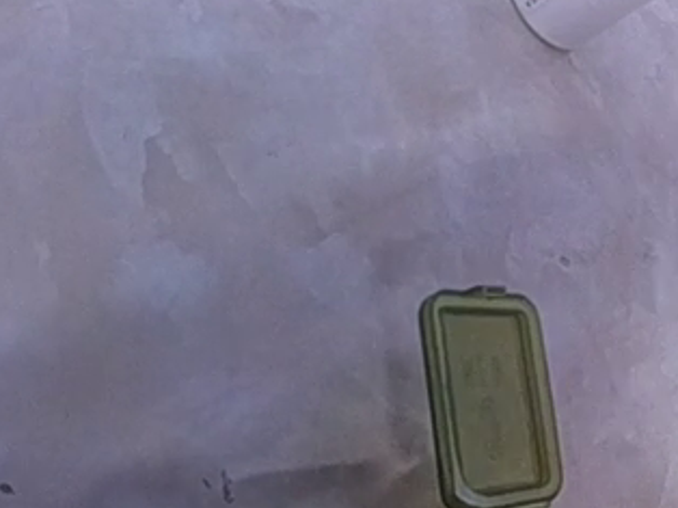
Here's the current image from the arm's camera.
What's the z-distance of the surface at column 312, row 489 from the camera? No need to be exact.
Approx. 132 mm

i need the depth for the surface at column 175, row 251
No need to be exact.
Approx. 134 mm

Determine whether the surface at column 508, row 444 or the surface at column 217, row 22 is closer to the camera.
The surface at column 508, row 444

